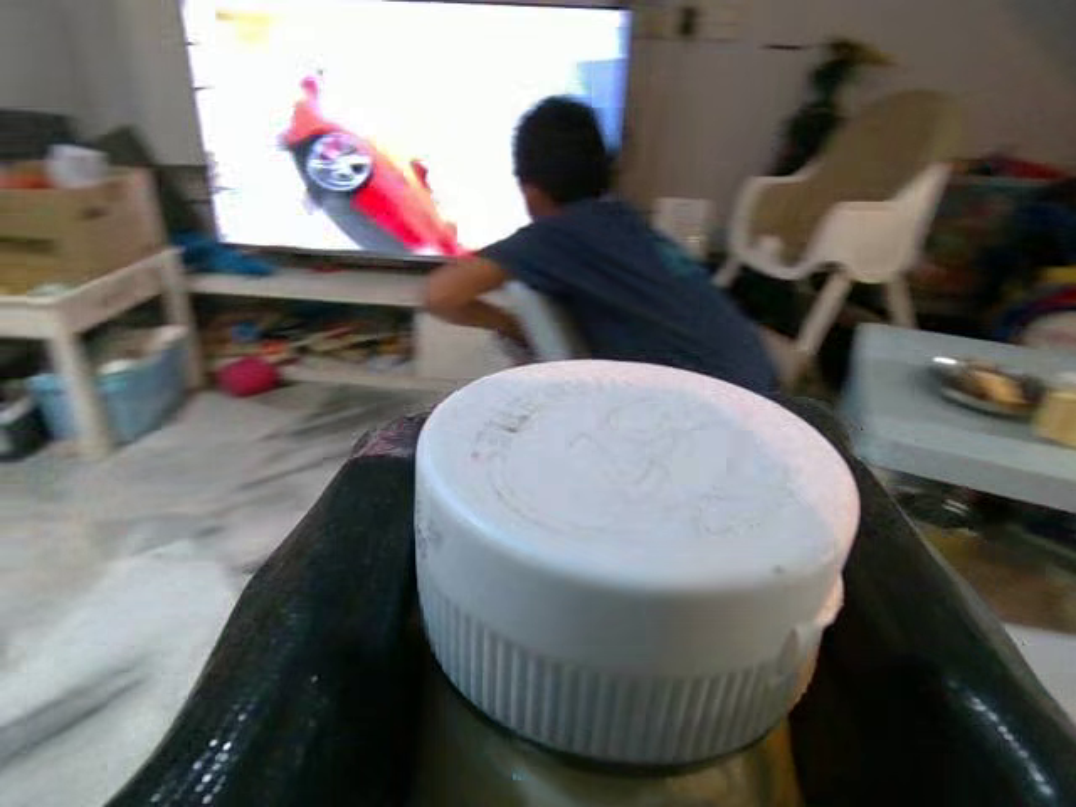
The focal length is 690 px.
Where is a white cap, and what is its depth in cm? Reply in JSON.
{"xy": [636, 528], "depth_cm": 5.6}
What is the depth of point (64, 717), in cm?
99.5
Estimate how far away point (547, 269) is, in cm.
101.1
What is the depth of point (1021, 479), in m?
0.88
